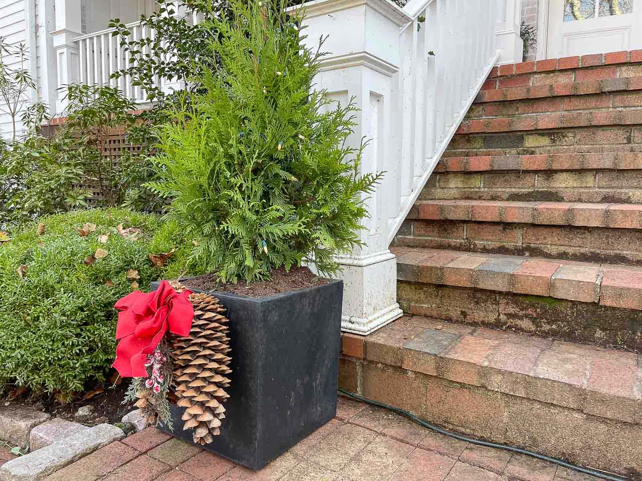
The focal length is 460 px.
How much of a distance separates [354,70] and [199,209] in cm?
81

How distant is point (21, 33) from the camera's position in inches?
283

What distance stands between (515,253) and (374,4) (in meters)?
1.35

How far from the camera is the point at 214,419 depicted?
4.09 ft

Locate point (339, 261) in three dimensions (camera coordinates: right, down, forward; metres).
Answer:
(0.08, 0.09, 1.91)

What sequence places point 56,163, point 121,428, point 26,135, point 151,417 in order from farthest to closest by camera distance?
point 26,135
point 56,163
point 121,428
point 151,417

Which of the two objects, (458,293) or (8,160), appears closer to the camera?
(458,293)

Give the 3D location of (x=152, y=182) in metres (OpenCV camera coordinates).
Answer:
(-0.52, -0.18, 1.42)

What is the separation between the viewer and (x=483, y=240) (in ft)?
7.82

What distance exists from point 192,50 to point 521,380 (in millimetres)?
2907

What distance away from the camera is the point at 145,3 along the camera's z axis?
27.6 ft

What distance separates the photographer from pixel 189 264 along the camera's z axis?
173 cm

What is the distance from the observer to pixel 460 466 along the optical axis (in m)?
1.44

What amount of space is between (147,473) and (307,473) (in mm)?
479

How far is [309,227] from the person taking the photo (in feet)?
5.06

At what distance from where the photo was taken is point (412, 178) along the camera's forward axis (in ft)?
7.45

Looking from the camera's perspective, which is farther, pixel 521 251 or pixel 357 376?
pixel 521 251

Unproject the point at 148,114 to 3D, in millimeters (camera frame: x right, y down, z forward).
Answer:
(-1300, -949, 3494)

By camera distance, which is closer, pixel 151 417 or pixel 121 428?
pixel 151 417

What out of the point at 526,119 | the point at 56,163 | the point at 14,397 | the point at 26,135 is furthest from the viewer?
the point at 26,135

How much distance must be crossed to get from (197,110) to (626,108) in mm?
2653

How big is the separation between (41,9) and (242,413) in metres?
7.95

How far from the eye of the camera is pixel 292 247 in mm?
1583
